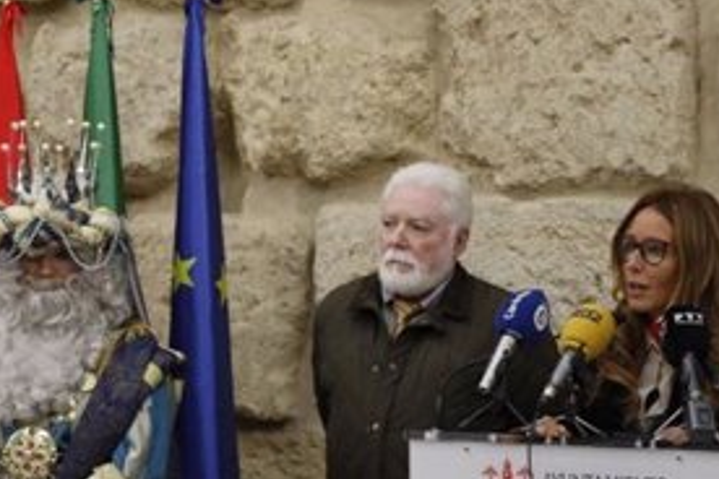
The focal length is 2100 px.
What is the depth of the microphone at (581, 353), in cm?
321.7
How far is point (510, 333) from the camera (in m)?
3.379
